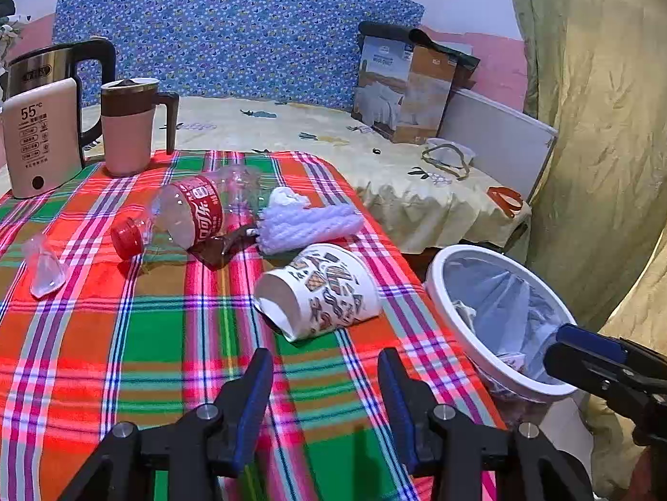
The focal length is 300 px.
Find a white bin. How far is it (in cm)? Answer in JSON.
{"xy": [521, 397], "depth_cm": 20.5}
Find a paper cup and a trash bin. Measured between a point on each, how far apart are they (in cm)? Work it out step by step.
Paper cup: pixel (324, 291), depth ≈ 19.8 cm
Trash bin: pixel (478, 289), depth ≈ 39.0 cm
Gap in the image plane ≈ 22.5 cm
Depth gap = 39.0 − 19.8 = 19.2 cm
Straight-line distance = √(gap in the image plane² + depth gap²) = √(22.5² + 19.2²) = 29.6 cm
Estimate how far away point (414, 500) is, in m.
0.126
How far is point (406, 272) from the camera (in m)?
0.288
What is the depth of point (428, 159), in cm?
106.4
